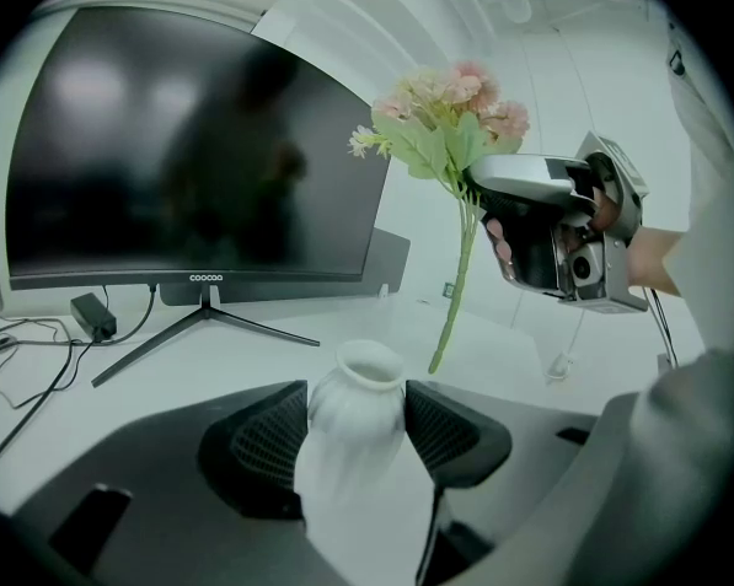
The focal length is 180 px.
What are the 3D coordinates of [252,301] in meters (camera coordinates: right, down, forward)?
(-0.264, 0.019, 0.386)

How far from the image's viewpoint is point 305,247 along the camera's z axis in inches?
12.03

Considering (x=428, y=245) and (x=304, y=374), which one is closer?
(x=304, y=374)

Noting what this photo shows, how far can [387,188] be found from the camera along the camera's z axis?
26.82 inches

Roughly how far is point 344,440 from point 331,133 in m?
0.381

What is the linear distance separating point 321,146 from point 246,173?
12.9 cm

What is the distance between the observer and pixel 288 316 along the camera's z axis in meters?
0.383

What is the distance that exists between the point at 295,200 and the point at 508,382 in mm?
526

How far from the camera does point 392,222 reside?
29.86 inches

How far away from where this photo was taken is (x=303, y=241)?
297 millimetres

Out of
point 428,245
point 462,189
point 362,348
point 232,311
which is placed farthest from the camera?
point 428,245

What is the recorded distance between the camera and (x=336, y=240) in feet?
1.134

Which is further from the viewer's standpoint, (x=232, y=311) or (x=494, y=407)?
(x=232, y=311)

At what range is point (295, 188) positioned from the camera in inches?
9.89

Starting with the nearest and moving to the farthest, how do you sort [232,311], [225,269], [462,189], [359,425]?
[359,425], [462,189], [225,269], [232,311]

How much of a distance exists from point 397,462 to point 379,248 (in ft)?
1.981

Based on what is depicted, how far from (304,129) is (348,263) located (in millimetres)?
257

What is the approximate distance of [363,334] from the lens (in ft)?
1.283

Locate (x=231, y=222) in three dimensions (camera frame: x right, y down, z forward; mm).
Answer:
(-180, -95, 205)

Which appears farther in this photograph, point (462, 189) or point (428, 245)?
point (428, 245)

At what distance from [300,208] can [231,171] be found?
0.115 m

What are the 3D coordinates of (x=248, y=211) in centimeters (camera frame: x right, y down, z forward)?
(-16.1, -11.3, 21.6)

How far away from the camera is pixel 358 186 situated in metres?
0.332
